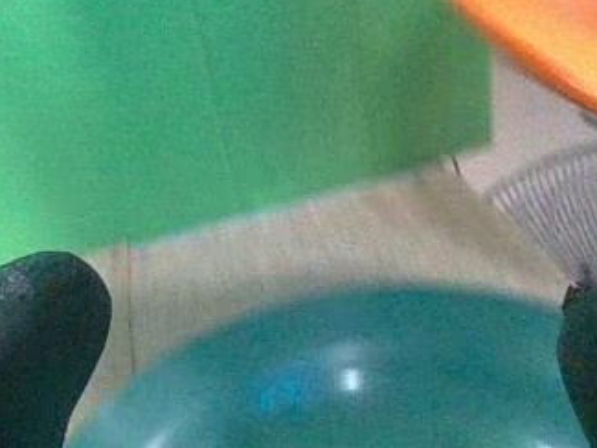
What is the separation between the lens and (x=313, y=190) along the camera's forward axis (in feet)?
1.462

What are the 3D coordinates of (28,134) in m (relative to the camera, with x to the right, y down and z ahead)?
(-0.142, -0.047, 0.390)

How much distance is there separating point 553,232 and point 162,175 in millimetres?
586

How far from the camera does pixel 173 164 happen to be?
0.416m

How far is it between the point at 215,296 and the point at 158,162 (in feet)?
0.280

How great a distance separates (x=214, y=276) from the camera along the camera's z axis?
0.398 metres

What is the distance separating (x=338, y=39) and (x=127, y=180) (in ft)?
0.454

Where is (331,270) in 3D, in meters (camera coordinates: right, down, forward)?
(0.017, 0.024, 0.385)

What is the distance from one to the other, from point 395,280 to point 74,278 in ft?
0.952

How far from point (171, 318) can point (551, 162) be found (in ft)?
2.032

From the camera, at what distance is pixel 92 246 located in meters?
0.427

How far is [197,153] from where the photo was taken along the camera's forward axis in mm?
416

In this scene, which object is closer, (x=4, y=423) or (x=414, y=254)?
(x=4, y=423)

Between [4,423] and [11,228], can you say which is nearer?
[4,423]

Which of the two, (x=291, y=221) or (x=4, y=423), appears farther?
(x=291, y=221)

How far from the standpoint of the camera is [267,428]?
26.8 centimetres

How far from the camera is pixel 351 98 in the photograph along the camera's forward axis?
424 millimetres

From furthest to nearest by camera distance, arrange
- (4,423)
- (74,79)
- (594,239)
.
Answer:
(594,239) > (74,79) > (4,423)

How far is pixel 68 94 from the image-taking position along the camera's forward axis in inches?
15.16

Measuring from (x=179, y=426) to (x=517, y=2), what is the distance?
0.575ft

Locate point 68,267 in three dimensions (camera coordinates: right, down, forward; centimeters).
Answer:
(-2.9, 0.5, 9.2)

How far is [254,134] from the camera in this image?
419 mm

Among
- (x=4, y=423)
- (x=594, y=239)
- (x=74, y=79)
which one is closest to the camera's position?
(x=4, y=423)
